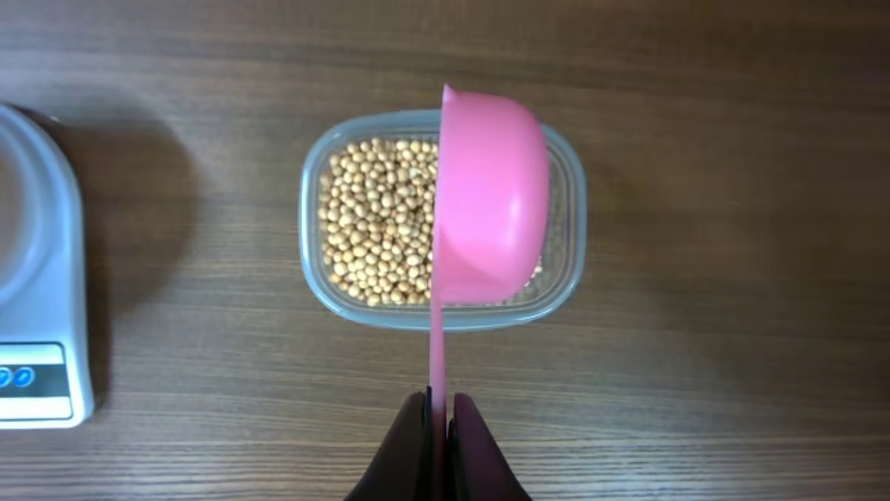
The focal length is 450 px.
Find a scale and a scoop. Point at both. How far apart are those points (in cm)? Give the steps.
Scale: at (45, 370), depth ~ 29.3 cm
Scoop: at (492, 183), depth ~ 10.4 cm
Gap across the image ~ 28.8 cm
Depth gap = 29.3 - 10.4 = 18.9 cm
Straight-line distance = sqrt(gap across the image**2 + depth gap**2) = sqrt(28.8**2 + 18.9**2) = 34.4 cm
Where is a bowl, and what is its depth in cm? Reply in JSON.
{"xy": [412, 124], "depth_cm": 24.9}
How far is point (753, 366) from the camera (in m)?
0.339
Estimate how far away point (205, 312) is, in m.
0.316
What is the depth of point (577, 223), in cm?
25.4
